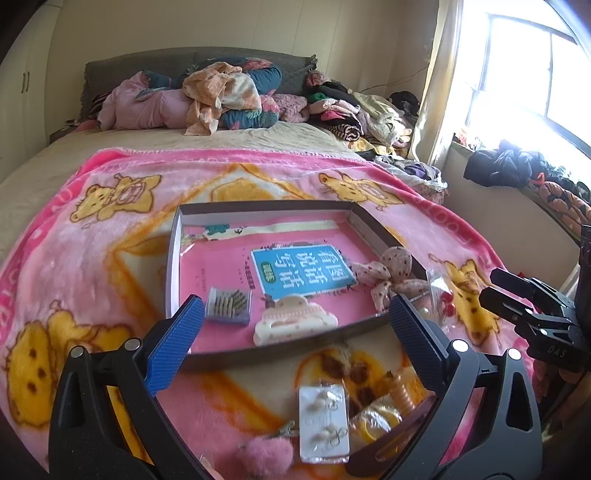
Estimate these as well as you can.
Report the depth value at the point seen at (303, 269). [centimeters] approximately 28.4 centimetres
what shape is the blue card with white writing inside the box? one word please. rectangular
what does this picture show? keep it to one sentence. it shows black grippers with blue pads near a shallow box of small accessories on a pink cartoon blanket in a cluttered bedroom.
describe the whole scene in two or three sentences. a shallow box with a pink inside sits on a pink blanket with yellow cartoon animals, with small accessories in and around it. black gripper fingers with blue pads reach in from the bottom and right. behind them is a bed with piles of clothes near the headboard, and a bright window is on the right.
